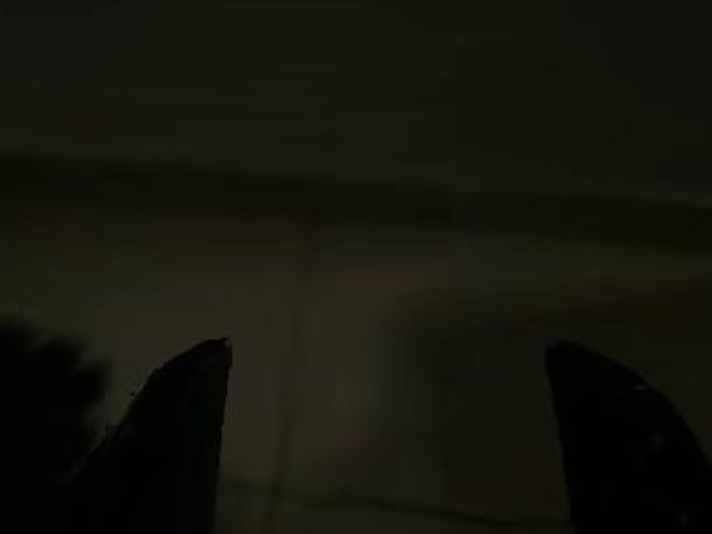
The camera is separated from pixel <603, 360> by 97 millimetres.
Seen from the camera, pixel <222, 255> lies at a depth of 693 millimetres.
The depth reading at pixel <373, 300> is 678 millimetres.
